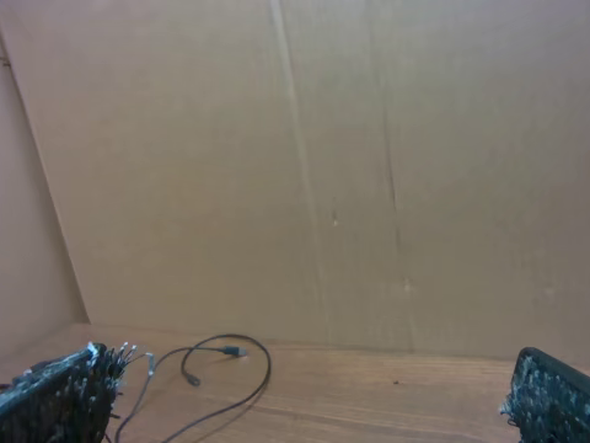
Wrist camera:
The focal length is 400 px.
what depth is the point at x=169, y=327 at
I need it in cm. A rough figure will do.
90cm
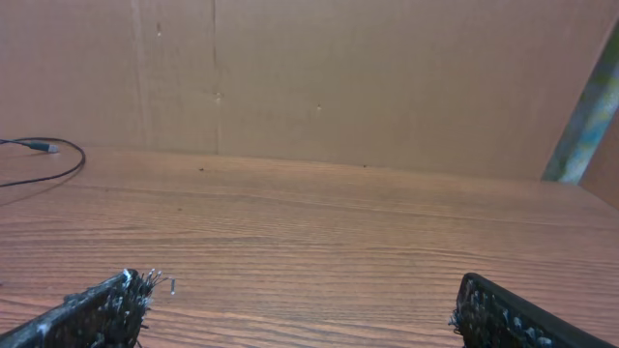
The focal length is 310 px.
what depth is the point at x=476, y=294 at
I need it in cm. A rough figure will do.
8cm
